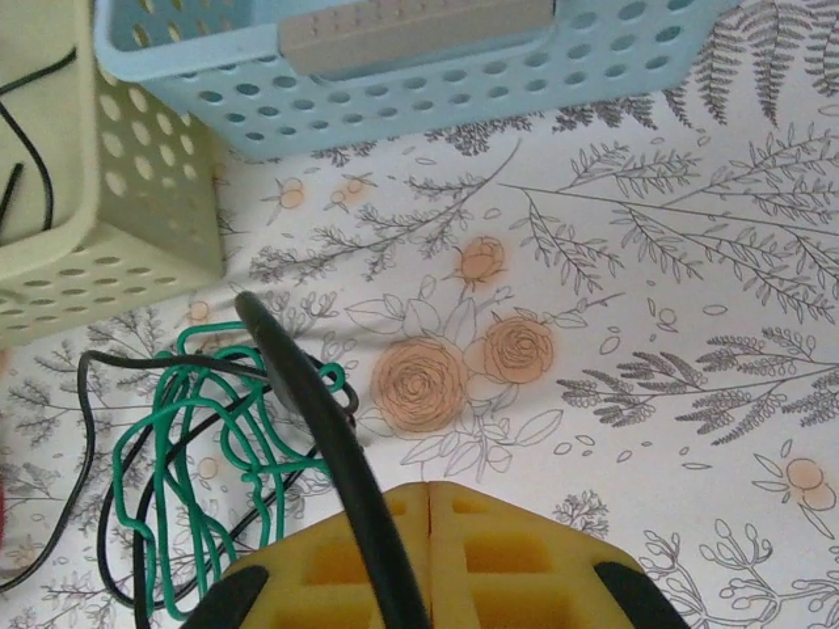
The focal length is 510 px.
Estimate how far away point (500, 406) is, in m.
0.195
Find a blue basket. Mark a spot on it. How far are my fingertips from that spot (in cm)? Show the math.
Where the fingertips would meet: pixel (429, 509), depth ≈ 9.3 cm
Blue basket: pixel (205, 55), depth ≈ 15.2 cm
Ahead = object depth - fingertip depth = 15.2 - 9.3 = 5.9 cm
Right of the fingertips ≈ -6.7 cm
Down from the fingertips ≈ -11.3 cm
Straight-line distance = sqrt(ahead^2 + right^2 + down^2) = sqrt(5.9^2 + (-6.7)^2 + (-11.3)^2) = 14.4 cm
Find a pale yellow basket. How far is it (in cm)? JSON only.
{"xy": [133, 241], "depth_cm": 17.1}
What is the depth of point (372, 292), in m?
0.215
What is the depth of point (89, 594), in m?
0.214
